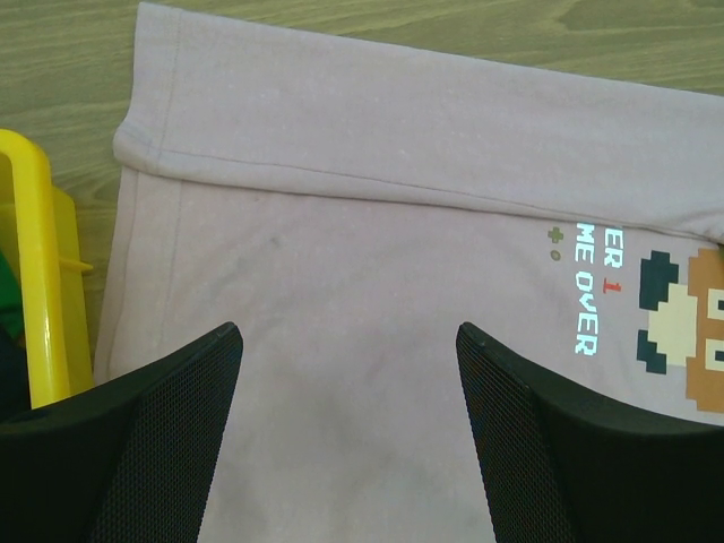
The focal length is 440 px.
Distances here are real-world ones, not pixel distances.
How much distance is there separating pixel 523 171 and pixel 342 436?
20.6 centimetres

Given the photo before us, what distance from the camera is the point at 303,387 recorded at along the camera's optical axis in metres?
0.265

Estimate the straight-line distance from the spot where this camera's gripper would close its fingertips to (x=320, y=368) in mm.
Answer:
125

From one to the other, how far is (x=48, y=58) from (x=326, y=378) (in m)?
0.267

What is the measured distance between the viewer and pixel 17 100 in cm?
27.2

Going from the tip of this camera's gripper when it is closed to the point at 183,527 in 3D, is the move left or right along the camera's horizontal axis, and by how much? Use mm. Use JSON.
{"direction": "left", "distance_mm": 37}

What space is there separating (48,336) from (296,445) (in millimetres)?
141

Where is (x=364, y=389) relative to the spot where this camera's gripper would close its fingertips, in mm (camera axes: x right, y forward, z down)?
(6, 119, 50)

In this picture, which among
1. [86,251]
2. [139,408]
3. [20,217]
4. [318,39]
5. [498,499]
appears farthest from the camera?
[318,39]

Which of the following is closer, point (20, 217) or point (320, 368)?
point (20, 217)

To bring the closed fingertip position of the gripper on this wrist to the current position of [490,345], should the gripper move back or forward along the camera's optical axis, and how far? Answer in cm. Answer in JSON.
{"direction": "back", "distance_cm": 3.0}

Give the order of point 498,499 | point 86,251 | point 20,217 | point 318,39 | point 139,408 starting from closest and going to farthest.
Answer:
point 139,408 → point 498,499 → point 20,217 → point 86,251 → point 318,39

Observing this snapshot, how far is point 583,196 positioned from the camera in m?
0.295

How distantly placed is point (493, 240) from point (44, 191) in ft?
0.820

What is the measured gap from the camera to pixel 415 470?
10.46 inches

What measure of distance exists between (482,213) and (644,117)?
0.140m

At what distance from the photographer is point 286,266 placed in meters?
0.273

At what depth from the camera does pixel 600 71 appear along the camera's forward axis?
1.024 ft

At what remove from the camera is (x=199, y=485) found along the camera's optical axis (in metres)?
0.114

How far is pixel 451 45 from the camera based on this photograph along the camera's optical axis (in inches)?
11.96

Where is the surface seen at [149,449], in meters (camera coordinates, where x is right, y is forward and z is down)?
(-0.043, 0.089, 0.035)

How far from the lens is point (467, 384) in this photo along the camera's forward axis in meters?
0.138

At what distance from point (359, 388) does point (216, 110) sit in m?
0.196

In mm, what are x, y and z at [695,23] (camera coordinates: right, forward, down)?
(244, 324, -187)

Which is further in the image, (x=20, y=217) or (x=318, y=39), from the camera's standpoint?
(x=318, y=39)

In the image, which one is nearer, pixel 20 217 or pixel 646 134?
pixel 20 217

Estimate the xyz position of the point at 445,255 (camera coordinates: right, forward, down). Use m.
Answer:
(0.051, 0.283, -0.014)
